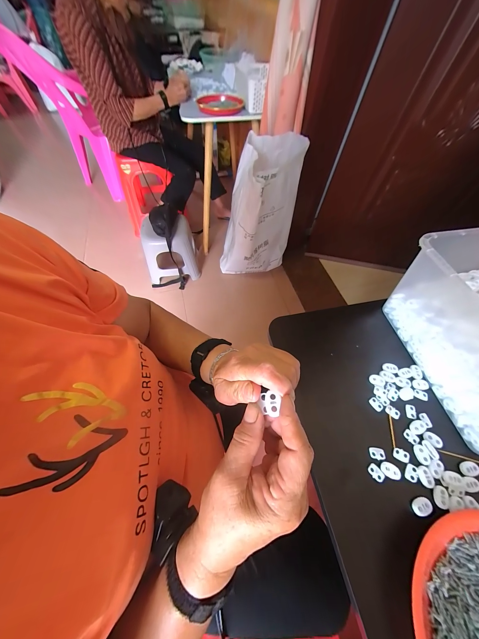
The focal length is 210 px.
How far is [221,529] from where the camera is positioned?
0.154 m

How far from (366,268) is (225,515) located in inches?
68.26

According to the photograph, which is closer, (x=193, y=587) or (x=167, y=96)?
(x=193, y=587)

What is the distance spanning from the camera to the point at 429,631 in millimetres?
200

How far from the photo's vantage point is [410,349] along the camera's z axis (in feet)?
1.155

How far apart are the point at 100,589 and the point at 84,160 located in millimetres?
2435

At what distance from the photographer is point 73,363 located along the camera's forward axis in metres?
0.189

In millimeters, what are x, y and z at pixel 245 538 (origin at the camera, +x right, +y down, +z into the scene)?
(4, 155, 149)

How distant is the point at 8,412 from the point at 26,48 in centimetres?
185.0

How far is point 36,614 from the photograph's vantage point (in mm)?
119

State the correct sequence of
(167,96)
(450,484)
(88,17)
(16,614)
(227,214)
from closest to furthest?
(16,614) < (450,484) < (88,17) < (167,96) < (227,214)

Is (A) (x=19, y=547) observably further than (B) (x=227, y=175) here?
No

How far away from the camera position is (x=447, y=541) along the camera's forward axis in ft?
0.764

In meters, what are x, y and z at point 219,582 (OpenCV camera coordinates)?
(-0.016, 0.211, 0.169)

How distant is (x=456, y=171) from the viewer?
3.128 ft

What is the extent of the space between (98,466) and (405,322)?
44.5 cm

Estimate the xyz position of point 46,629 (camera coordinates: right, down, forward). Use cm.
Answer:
(-10.8, 17.4, 11.9)

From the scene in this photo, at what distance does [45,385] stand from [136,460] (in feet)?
0.331

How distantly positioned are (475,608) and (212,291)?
139.3 cm

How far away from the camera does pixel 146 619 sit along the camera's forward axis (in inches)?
7.08

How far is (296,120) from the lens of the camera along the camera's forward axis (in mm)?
954

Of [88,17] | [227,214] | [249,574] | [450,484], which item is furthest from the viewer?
[227,214]

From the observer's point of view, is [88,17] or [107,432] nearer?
[107,432]
